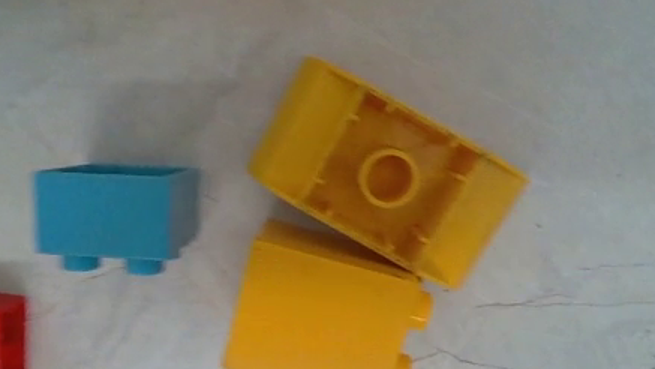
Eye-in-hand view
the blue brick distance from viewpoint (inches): 5.2
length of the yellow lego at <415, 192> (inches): 2.3
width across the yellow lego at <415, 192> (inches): 1.2
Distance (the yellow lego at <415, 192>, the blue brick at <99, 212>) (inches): 2.8
